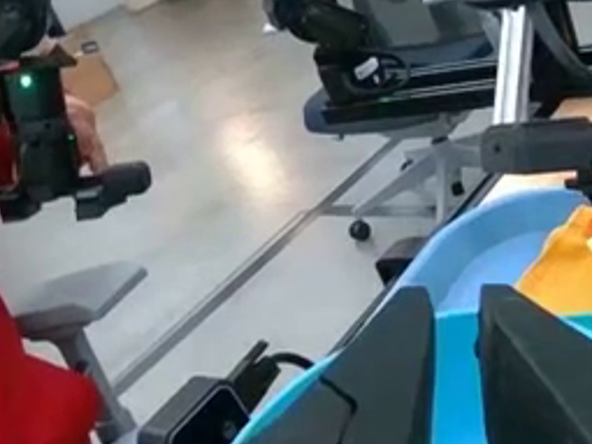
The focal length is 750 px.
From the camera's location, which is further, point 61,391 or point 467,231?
point 61,391

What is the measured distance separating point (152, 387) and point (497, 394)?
7.218 ft

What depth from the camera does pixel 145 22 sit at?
5687 millimetres

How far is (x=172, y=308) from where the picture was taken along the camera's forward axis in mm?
2589

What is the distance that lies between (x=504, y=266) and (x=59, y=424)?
466 mm

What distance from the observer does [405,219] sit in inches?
94.81

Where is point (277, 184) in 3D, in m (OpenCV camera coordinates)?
(-0.070, -0.159, 3.196)

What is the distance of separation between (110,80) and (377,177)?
3.315 metres

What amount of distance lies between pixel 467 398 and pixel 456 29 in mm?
1976

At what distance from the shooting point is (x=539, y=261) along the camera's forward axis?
0.408 meters

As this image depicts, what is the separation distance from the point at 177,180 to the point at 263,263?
1331 mm

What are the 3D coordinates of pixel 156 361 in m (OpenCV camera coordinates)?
(-0.407, 0.413, 2.321)

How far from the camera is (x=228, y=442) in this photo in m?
0.375

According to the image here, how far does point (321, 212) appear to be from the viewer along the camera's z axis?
2733 millimetres

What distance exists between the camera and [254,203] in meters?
3.110

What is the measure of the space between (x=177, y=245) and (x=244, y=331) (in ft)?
2.957

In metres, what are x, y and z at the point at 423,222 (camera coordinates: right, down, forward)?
(0.405, -0.001, 2.337)

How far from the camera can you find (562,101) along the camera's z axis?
621mm

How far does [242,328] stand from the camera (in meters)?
2.259
